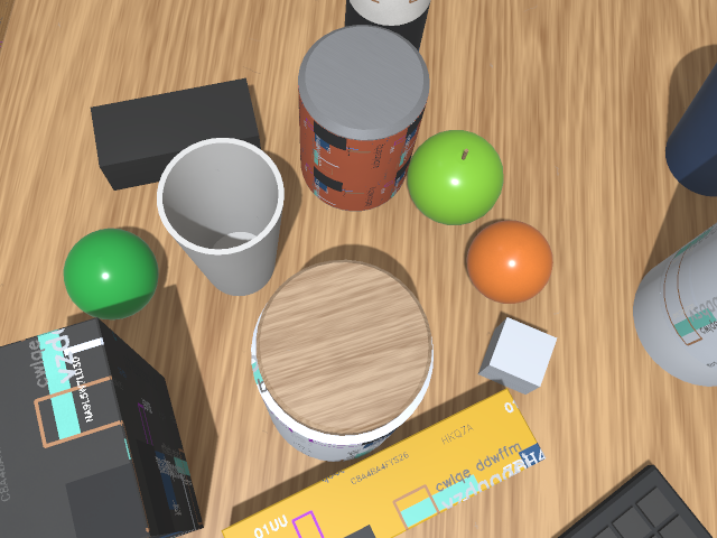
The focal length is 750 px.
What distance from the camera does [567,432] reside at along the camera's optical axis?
471 millimetres

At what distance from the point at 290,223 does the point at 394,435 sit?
0.510ft

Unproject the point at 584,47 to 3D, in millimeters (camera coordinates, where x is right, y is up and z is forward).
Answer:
(167, 164, 559)

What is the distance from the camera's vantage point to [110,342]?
329 millimetres

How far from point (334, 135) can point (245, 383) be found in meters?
0.168

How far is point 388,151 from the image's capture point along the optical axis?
42.8 cm

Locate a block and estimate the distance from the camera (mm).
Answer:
(168, 129), 478 mm

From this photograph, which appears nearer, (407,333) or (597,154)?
(407,333)

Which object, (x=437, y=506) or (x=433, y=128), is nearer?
(x=437, y=506)

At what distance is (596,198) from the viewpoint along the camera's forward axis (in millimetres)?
522

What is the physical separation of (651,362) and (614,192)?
119 mm

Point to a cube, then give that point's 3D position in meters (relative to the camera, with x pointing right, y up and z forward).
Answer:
[518, 356], at (0.095, -0.053, 0.451)

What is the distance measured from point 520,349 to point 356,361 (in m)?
0.157

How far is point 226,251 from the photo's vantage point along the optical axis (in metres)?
0.377

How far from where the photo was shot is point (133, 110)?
48.1 cm

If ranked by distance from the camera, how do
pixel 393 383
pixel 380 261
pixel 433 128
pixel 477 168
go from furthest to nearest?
pixel 433 128 → pixel 380 261 → pixel 477 168 → pixel 393 383

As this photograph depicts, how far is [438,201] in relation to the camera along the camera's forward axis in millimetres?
467

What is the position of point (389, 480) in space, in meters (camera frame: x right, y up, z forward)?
(0.017, -0.118, 0.417)

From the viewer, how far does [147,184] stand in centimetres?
50.5
